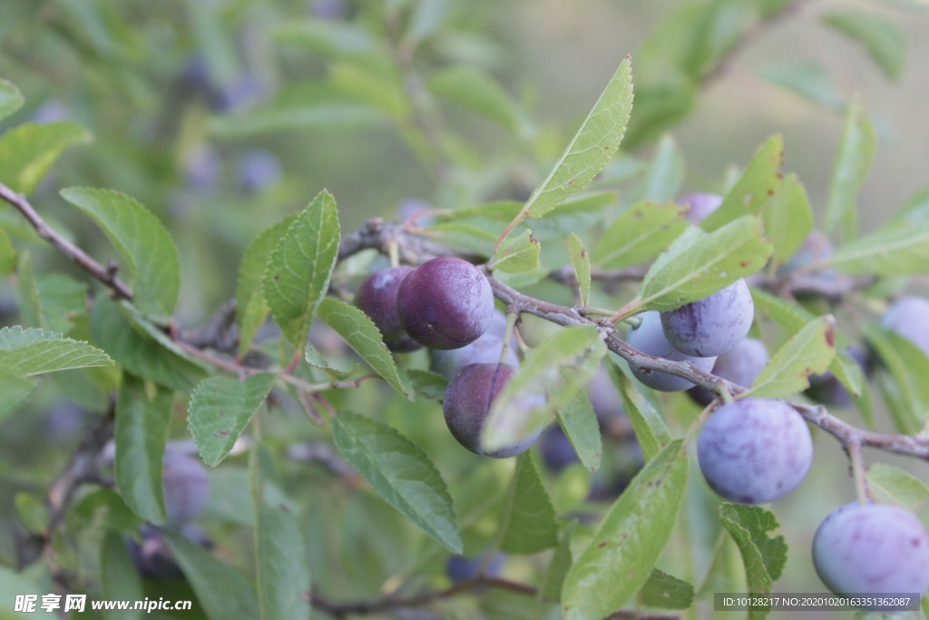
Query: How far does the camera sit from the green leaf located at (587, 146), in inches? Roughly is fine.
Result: 6 inches
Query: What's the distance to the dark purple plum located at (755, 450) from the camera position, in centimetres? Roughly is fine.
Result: 14 centimetres
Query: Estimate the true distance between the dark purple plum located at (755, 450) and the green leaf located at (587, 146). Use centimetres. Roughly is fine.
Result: 4 centimetres
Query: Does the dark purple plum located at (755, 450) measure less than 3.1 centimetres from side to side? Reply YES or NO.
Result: YES
